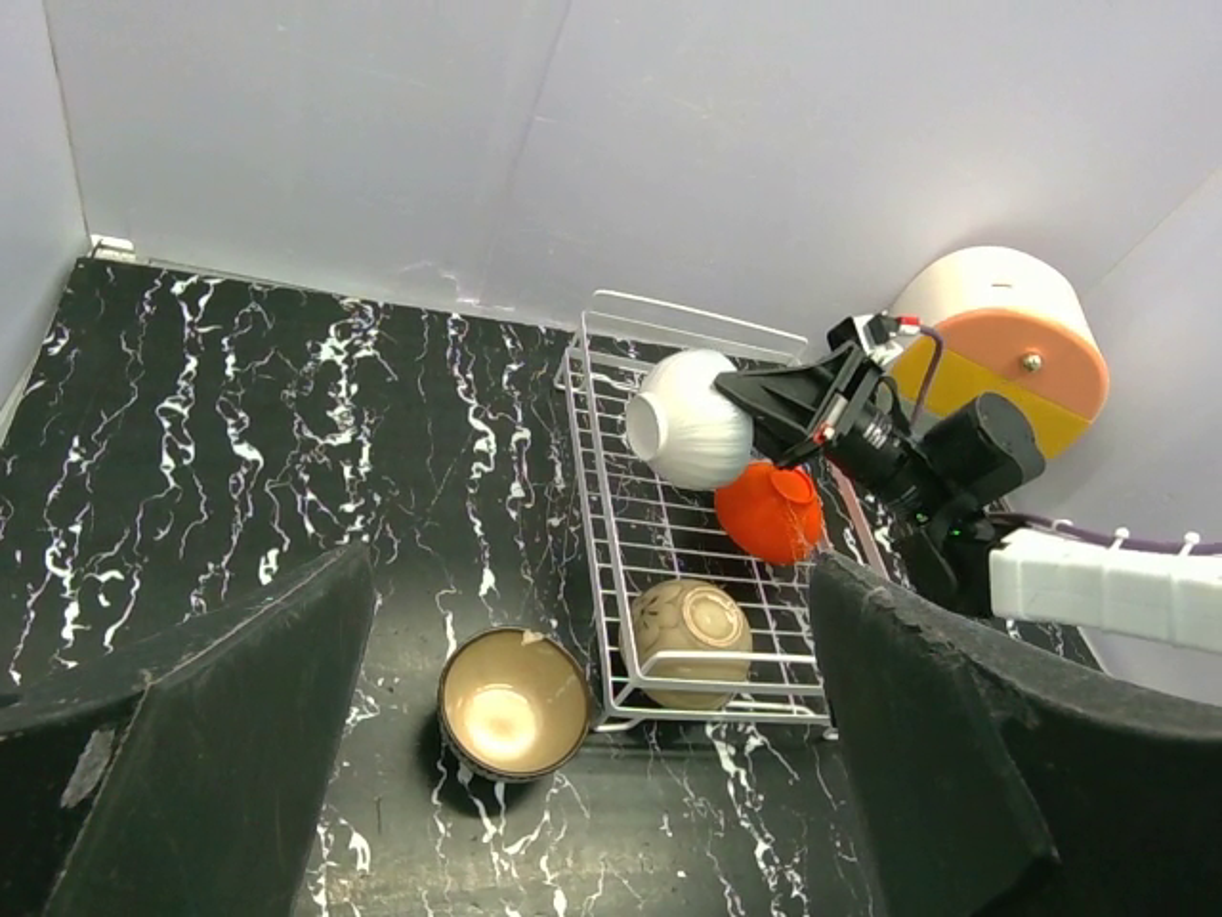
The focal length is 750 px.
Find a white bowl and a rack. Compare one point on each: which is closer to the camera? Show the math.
White bowl: at (684, 428), depth: about 57.1 cm
Rack: at (652, 530), depth: about 75.5 cm
Comparison: 57.1 < 75.5
Answer: white bowl
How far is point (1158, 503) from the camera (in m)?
0.87
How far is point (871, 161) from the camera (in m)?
0.82
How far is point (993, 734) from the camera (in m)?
0.08
